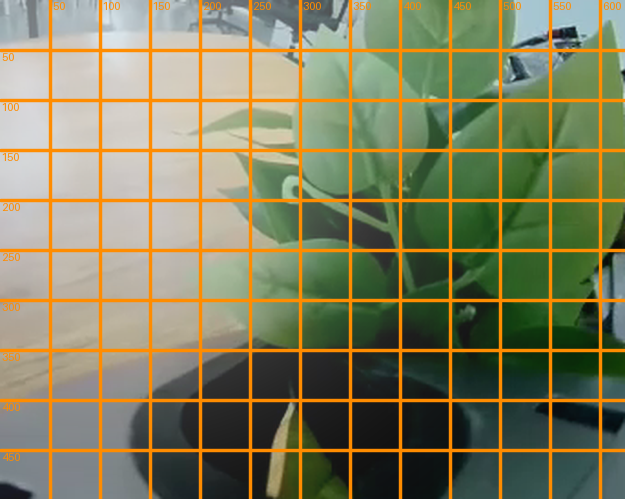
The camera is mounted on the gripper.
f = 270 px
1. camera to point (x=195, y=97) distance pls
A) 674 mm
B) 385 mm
B
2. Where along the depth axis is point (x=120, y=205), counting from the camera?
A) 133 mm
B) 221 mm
B
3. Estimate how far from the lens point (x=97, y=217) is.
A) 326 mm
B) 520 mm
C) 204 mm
C
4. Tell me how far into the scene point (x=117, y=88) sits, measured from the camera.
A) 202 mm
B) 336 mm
B
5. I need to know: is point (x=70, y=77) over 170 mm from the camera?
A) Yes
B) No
A
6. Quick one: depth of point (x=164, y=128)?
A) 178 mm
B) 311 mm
B
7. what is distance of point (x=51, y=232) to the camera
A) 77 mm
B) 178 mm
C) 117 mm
B
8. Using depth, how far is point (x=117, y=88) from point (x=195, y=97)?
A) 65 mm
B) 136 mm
B
